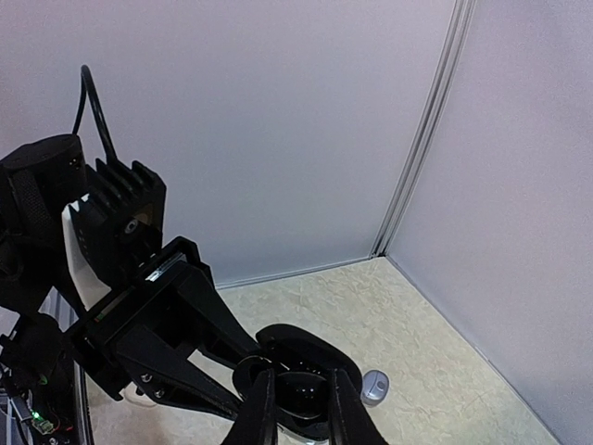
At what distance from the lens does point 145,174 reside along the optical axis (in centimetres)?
10.5

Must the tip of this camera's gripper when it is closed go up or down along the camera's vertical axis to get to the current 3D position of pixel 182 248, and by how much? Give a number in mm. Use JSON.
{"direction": "up", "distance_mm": 36}

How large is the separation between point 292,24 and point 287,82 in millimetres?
97

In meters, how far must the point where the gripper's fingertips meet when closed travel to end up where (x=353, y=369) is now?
0.04

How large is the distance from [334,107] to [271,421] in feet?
1.78

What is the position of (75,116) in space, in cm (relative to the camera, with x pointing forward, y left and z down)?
(34.5, 30.7, -14.4)

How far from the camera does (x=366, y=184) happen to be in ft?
2.27

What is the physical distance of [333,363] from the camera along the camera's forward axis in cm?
11.9

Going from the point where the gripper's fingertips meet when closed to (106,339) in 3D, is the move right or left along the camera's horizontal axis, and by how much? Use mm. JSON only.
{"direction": "left", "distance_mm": 94}

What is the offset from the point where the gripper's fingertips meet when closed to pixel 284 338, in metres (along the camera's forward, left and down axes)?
(0.036, 0.007, -0.002)

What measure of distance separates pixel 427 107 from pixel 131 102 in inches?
23.50

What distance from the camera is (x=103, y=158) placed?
1.295ft

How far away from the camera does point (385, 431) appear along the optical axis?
1.307ft

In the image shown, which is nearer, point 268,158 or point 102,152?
point 102,152

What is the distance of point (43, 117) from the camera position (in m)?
0.32

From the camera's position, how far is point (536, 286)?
1.539 feet

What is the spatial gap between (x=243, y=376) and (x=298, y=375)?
0.04 metres

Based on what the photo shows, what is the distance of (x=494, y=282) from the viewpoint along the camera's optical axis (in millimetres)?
555

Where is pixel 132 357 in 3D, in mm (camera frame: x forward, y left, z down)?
(121, 75, 62)

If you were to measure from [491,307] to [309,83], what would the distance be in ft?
1.85

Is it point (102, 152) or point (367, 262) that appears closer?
point (102, 152)

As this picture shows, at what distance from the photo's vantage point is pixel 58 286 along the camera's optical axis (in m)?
0.18

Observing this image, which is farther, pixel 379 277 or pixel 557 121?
pixel 379 277

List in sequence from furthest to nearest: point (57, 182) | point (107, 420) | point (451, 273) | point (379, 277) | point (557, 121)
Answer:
point (379, 277), point (451, 273), point (557, 121), point (107, 420), point (57, 182)

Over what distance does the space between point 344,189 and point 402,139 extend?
0.590 feet

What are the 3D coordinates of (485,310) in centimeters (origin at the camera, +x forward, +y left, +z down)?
(57.3, -39.8, 18.9)

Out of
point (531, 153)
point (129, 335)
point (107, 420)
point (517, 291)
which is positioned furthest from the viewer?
point (517, 291)
